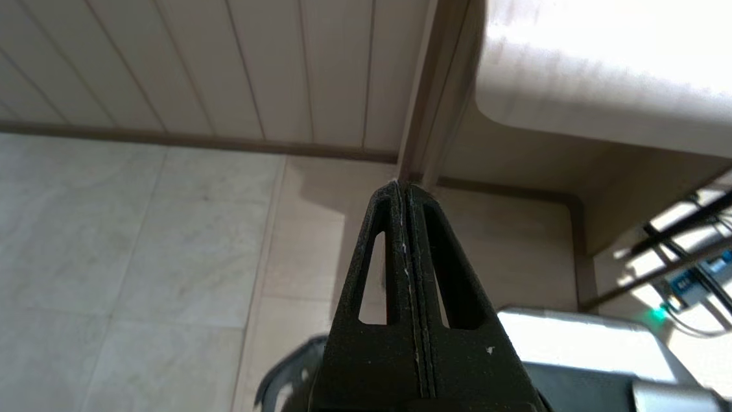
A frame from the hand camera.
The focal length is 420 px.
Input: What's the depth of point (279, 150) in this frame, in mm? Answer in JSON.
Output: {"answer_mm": 1119}
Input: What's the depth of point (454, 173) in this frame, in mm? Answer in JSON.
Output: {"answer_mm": 1081}
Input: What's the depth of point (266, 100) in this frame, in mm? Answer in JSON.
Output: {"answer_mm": 963}
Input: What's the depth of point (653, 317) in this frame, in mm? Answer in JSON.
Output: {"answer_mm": 998}
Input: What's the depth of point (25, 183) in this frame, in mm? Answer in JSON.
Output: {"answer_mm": 1079}
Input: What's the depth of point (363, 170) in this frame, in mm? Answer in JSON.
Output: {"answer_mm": 1117}
